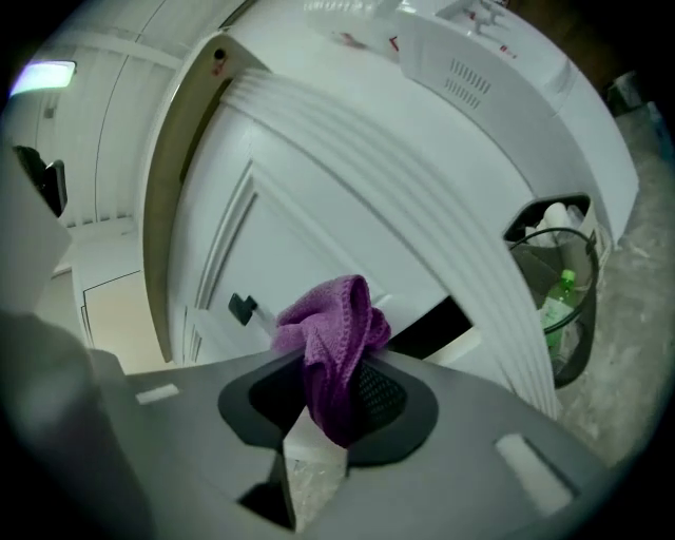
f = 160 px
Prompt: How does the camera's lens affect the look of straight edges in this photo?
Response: The wide fisheye lens makes straight edges look curved and leaves the corners dark.

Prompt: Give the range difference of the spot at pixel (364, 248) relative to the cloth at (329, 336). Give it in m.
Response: 0.027

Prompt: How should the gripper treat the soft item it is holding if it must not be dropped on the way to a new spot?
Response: It should keep its jaws closed on the fabric and move smoothly so that loose folds don't snag on anything.

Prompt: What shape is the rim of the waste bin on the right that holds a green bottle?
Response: The bin's rim is roughly rectangular with rounded corners.

